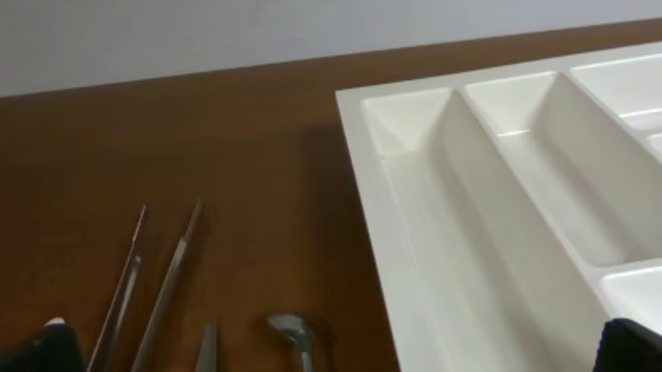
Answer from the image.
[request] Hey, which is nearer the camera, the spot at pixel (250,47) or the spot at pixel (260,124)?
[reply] the spot at pixel (260,124)
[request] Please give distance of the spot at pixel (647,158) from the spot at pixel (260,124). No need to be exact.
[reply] approx. 31 cm
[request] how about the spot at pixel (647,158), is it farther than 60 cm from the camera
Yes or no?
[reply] no
